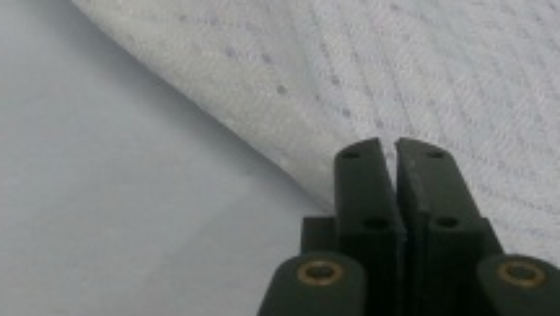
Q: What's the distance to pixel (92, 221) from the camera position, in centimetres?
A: It's about 12 cm away.
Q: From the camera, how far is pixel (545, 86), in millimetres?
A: Pixel (545, 86) sits about 130 mm away.
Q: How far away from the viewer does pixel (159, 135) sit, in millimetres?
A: 123 mm.
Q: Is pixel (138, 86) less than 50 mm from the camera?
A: no
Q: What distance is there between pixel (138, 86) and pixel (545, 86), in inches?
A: It comes to 4 in.
